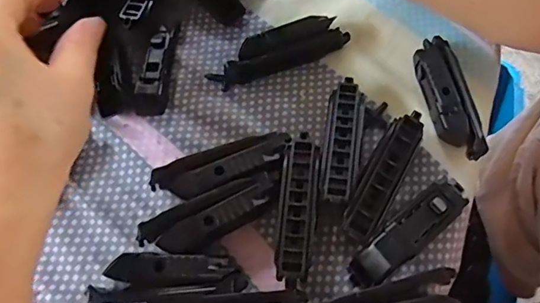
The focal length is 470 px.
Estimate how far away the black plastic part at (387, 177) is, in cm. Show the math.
Endpoints: (414, 111), (355, 239)
True size ≈ 8.0 cm
Size in pixels = √((414 − 355)² + (239 − 111)²) = 141 px
Depth = focal length × true size / size in pixels = 470 × 8.0 / 141 = 26.7 cm
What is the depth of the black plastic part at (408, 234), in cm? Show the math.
Endpoints: (353, 284), (460, 185)
True size ≈ 7.8 cm
Size in pixels = √((460 − 353)² + (284 − 185)²) = 146 px
Depth = focal length × true size / size in pixels = 470 × 7.8 / 146 = 25.1 cm
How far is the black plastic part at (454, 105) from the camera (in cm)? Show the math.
Endpoints: (426, 39), (471, 160)
True size ≈ 7.9 cm
Size in pixels = √((471 − 426)² + (160 − 39)²) = 129 px
Depth = focal length × true size / size in pixels = 470 × 7.9 / 129 = 28.8 cm
